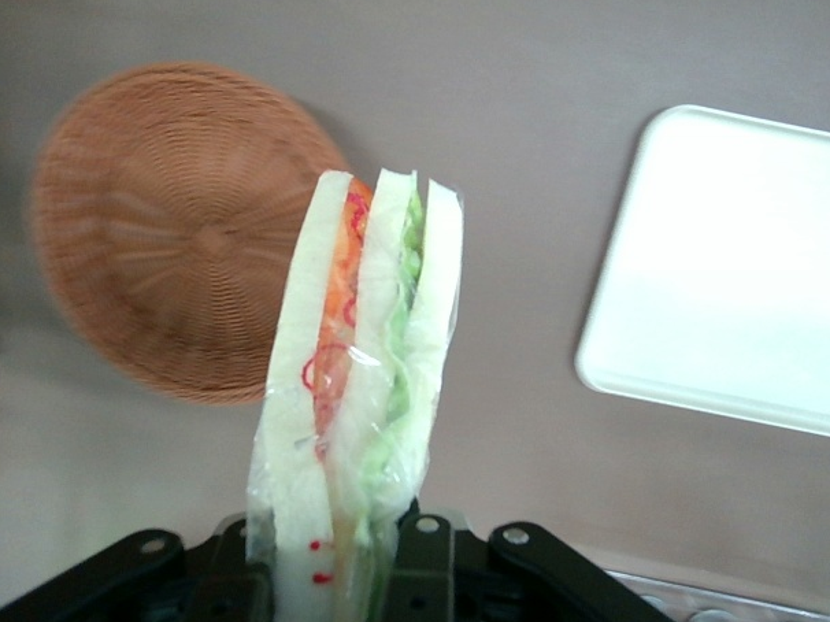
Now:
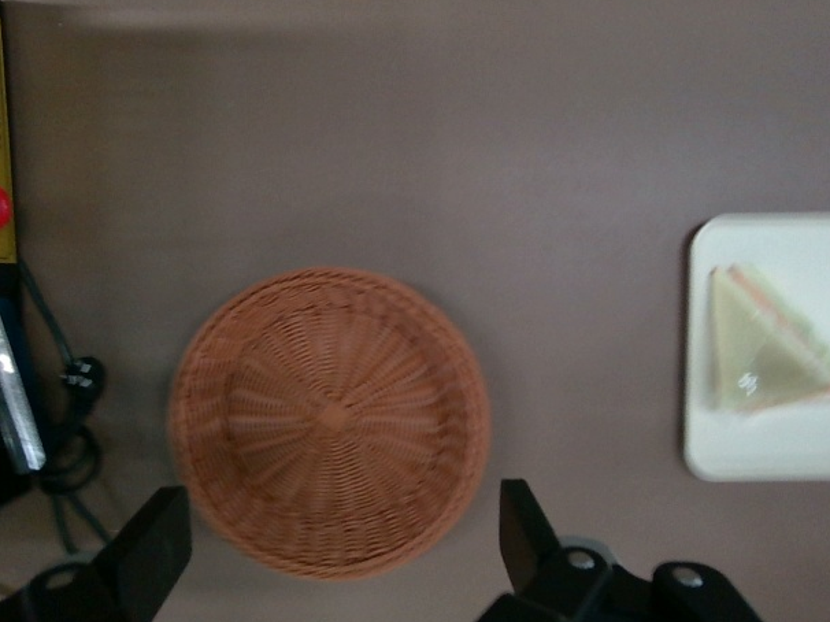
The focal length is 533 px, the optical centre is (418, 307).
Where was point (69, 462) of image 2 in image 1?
out of view
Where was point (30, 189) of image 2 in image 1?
out of view
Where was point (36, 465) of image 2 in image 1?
out of view
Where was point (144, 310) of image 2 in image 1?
[20, 79]
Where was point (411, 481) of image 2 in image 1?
hidden
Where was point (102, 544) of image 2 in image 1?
out of view
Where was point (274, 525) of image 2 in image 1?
[140, 337]
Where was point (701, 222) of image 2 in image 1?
[665, 106]
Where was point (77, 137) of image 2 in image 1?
out of view
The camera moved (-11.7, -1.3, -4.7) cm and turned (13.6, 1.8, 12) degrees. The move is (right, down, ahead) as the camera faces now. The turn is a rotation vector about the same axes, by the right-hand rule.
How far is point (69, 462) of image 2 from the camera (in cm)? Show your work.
Match in image 1: out of view, so can't triangulate
Depth: about 53.7 cm
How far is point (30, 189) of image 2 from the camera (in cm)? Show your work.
Match in image 1: out of view, so can't triangulate
Depth: about 52.2 cm
